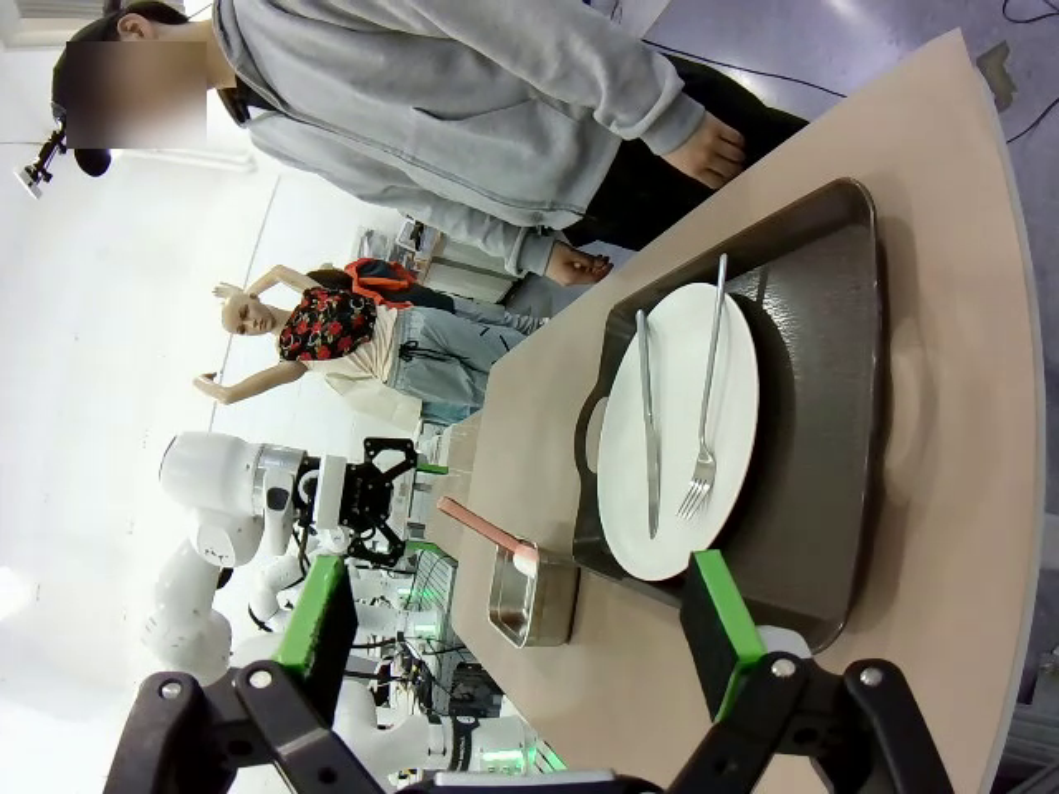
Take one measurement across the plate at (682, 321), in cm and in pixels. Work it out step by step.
Physical span ≈ 25.2 cm
Opposite edges: (651, 579), (705, 284)
Span in the image = √((705 − 651)² + (579 − 284)²) = 300 px
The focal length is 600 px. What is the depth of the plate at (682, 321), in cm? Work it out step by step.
Distance = focal length × physical span / span in the image = 600 × 25.2 / 300 = 50.4 cm
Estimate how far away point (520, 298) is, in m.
4.654
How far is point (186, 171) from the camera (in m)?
3.757
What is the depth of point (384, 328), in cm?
196.5
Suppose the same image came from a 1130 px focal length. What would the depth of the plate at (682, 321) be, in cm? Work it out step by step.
Distance = focal length × physical span / span in the image = 1130 × 25.2 / 300 = 94.9 cm
